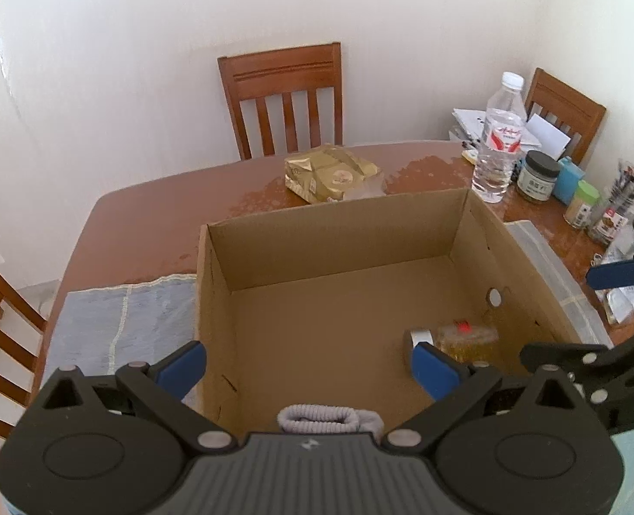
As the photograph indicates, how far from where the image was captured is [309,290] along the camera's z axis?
36.5 centimetres

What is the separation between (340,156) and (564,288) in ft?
1.230

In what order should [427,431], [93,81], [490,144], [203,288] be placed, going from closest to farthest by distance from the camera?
[427,431]
[203,288]
[490,144]
[93,81]

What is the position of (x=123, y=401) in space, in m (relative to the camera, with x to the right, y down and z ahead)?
(-0.060, 0.044, 0.079)

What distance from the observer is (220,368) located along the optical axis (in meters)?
0.239

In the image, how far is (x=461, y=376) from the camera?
0.095m

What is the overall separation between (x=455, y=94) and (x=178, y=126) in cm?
104.4

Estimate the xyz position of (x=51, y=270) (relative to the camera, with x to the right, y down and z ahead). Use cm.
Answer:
(-134.0, 5.4, 121.9)

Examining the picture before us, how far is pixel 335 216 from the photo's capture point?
0.316 m

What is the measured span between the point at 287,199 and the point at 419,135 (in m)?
0.922

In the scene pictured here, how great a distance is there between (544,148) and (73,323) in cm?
144.5

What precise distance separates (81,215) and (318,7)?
46.89 inches

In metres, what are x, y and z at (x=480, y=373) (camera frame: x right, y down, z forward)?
(0.051, 0.035, 0.085)

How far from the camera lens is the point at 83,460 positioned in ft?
0.133

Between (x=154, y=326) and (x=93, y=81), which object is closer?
(x=154, y=326)

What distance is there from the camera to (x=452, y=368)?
101 millimetres

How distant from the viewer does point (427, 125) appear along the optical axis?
3.797 ft

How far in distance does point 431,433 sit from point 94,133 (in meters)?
1.241

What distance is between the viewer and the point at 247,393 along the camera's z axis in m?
0.284

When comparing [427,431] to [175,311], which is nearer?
[427,431]

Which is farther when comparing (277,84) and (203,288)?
(277,84)

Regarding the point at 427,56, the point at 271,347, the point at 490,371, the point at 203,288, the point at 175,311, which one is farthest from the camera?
the point at 427,56

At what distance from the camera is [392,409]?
269mm
